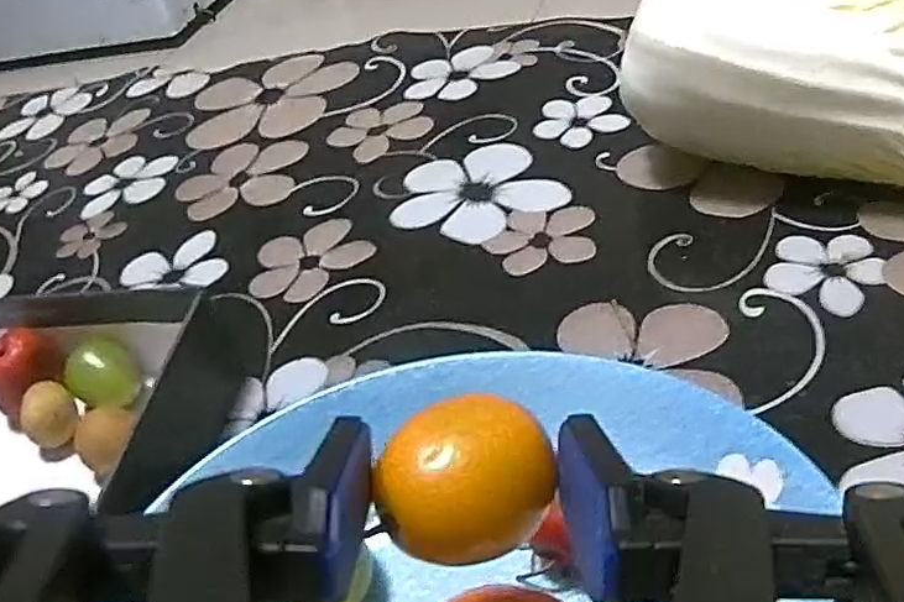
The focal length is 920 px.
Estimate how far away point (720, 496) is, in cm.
9.4
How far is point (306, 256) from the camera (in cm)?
39.4
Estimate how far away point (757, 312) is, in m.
0.304
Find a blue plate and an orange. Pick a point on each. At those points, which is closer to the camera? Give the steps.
Blue plate: pixel (660, 422), depth ≈ 23.9 cm
Orange: pixel (468, 477), depth ≈ 12.9 cm
Comparison: 12.9 < 23.9
Closer: orange
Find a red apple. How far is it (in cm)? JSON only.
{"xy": [14, 360], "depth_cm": 32.4}
